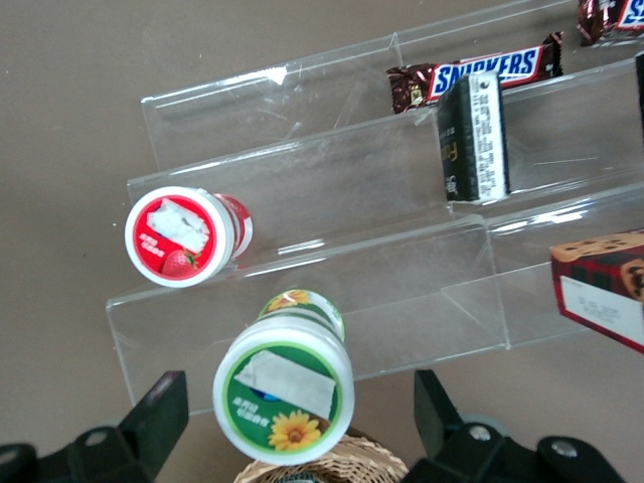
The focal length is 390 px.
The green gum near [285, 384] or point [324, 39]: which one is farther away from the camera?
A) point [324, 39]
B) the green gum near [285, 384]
A
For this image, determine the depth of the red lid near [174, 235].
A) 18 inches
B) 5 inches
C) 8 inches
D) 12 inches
C
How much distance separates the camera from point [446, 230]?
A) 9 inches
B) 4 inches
A
